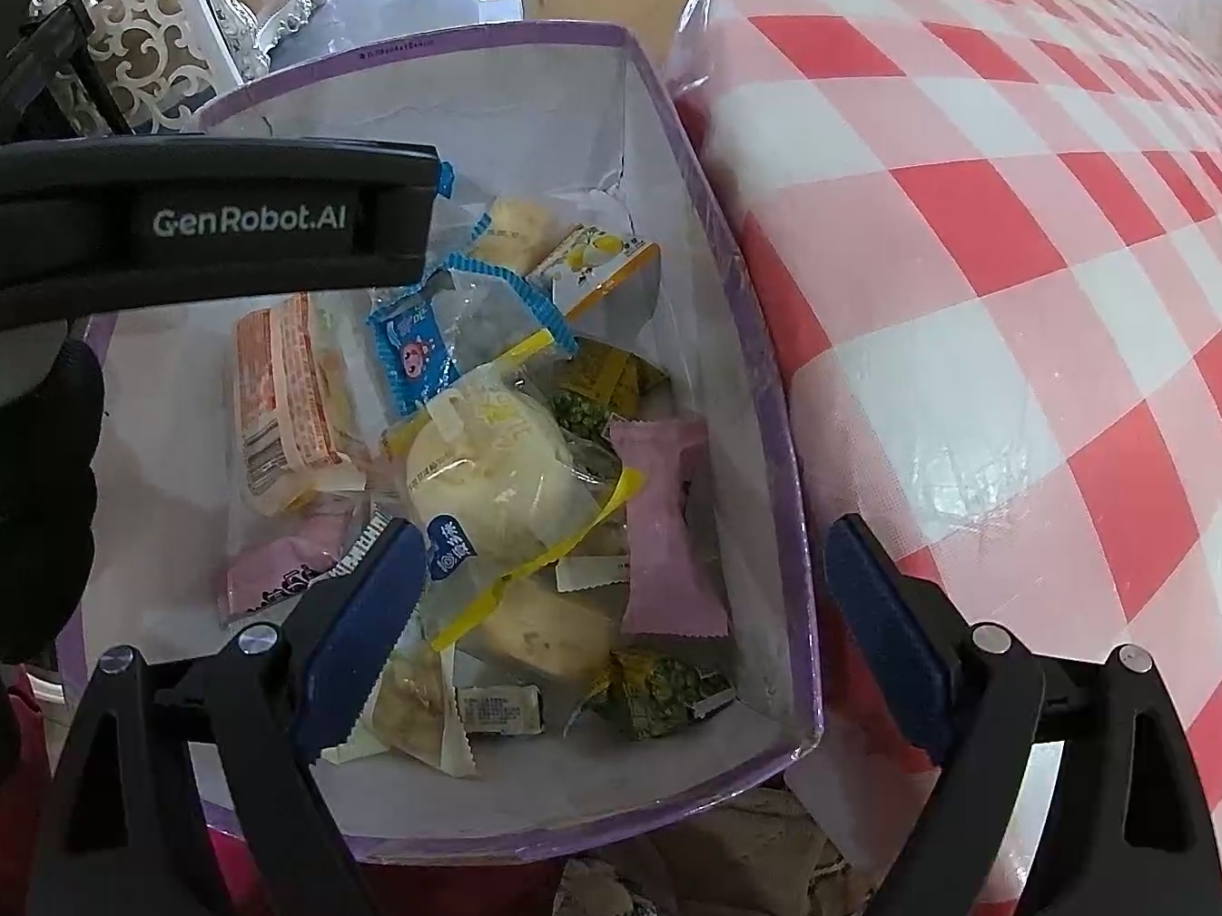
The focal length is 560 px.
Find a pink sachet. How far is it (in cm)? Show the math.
Position in the image: (666, 525)
Endpoints: (662, 420), (676, 635)
Size in the image = √((676 - 662)² + (635 - 420)²) = 215 px
True size ≈ 8.6 cm
Distance = focal length × true size / size in the image = 560 × 8.6 / 215 = 22.4 cm
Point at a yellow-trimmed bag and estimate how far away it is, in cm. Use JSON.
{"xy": [489, 470], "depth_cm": 19.5}
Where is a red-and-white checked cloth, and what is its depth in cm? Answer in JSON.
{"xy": [1034, 225], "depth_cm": 16.4}
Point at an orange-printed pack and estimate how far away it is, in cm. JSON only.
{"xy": [285, 398], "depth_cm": 20.8}
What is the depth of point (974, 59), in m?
0.223
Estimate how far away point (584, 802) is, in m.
0.124
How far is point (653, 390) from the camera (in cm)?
25.6
